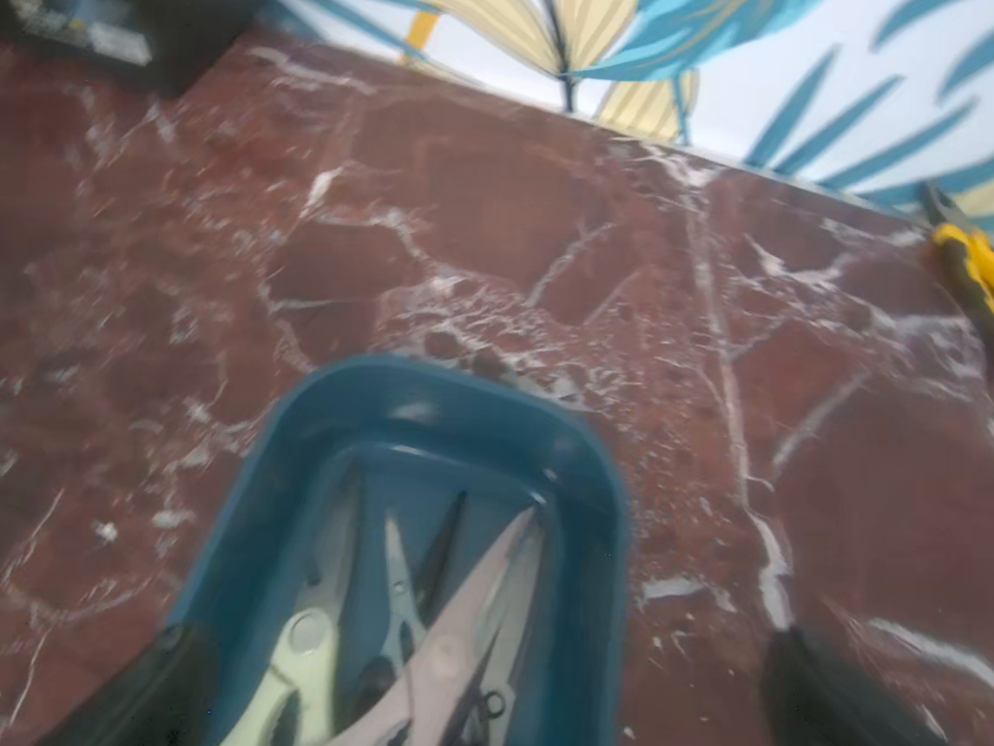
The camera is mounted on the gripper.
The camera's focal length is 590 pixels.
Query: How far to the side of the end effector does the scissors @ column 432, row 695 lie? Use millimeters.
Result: That's 23 millimeters to the left.
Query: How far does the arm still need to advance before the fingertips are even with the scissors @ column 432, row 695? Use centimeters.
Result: About 9.0 centimeters along the axis.
